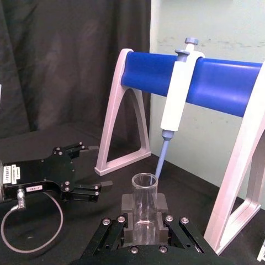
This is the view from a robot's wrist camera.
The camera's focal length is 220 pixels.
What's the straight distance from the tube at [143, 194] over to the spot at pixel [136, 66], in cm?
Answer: 32.2 centimetres
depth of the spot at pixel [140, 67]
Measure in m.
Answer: 0.409 metres
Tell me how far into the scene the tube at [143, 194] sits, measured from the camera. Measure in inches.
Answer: 5.6 inches
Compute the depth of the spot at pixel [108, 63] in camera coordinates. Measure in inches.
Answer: 30.8 inches
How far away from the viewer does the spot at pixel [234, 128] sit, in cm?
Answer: 71.0 centimetres
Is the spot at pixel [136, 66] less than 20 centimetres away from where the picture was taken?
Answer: no
